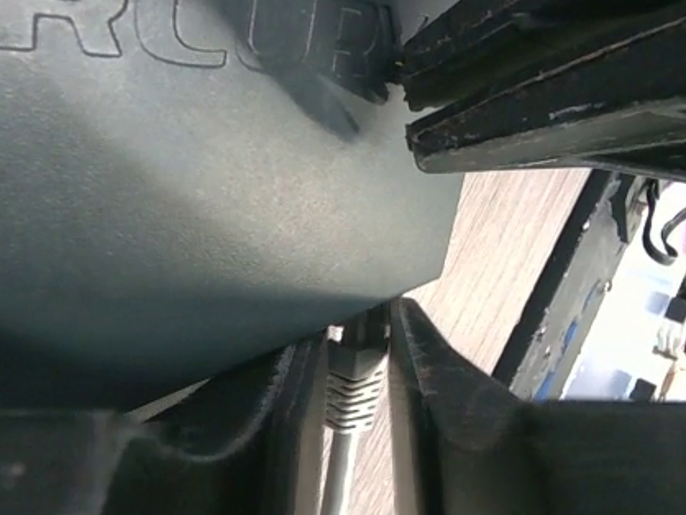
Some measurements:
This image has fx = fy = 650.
how much farther the spot at x=337, y=404 is than the spot at x=452, y=41: 0.04 m
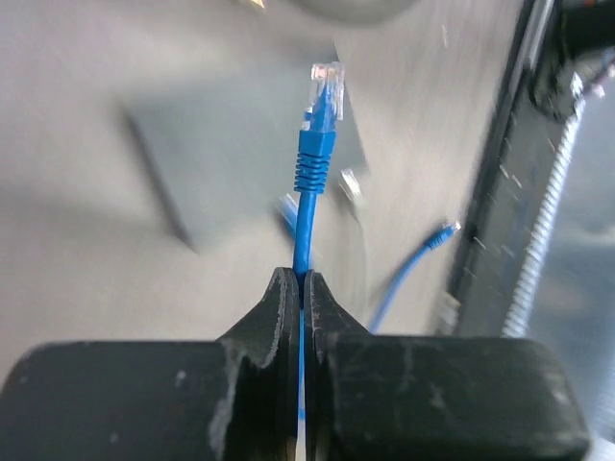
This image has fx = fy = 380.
how much farther the spot at x=135, y=15 is than the spot at x=529, y=439: 0.21 m
